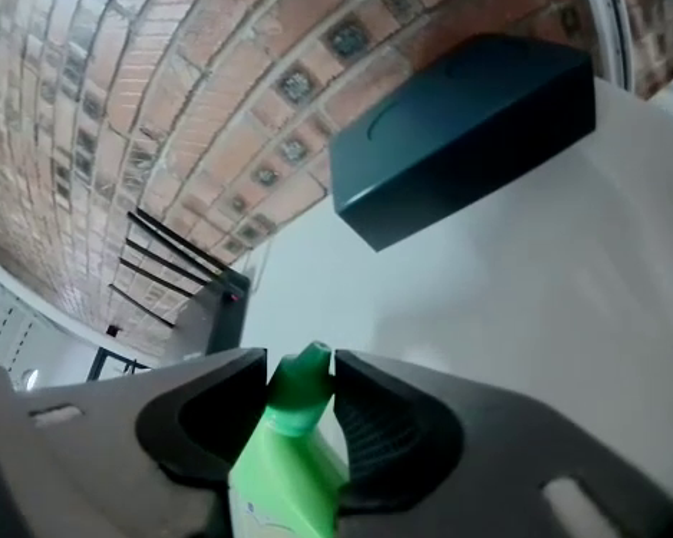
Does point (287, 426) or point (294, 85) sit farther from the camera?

Point (294, 85)

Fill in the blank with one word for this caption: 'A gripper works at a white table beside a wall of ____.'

Brick

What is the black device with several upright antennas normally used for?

Providing a wireless network connection

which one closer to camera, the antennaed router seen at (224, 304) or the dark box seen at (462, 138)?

The dark box

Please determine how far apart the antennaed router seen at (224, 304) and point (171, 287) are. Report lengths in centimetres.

Approximately 23.6cm

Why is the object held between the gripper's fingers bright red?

It isn't red; the object between the fingers is green.

